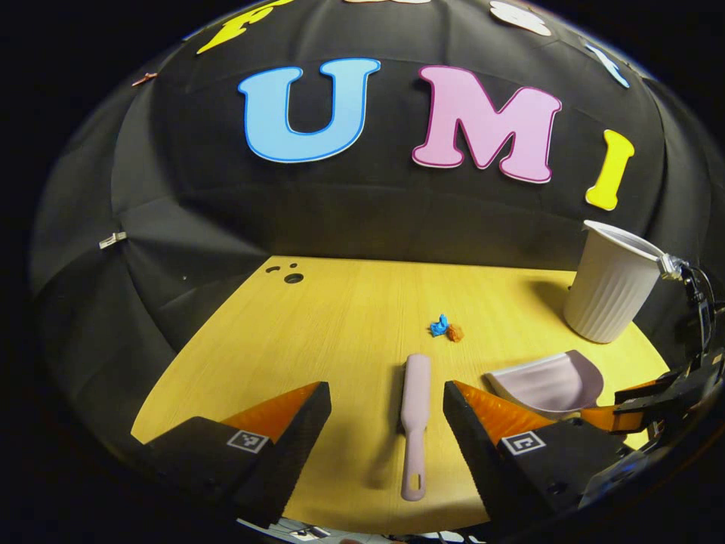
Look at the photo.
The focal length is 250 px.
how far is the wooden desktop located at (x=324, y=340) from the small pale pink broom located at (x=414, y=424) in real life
approximately 10.3 in
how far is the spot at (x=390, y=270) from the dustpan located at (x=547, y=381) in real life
approximately 20.0 in
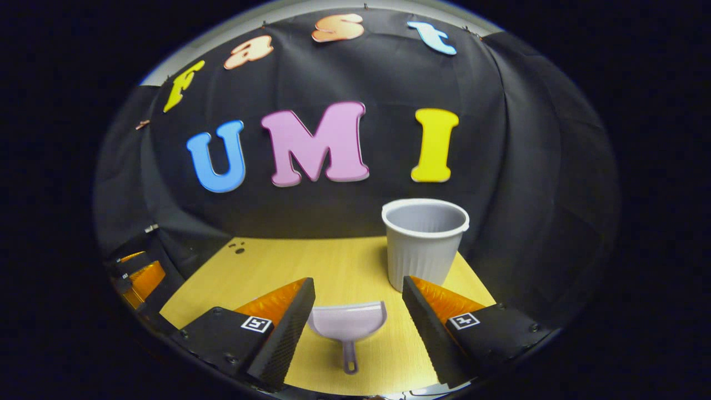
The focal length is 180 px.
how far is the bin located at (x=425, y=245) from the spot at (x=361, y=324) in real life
approximately 10.3 in
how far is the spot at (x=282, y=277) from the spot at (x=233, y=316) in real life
approximately 20.0 in
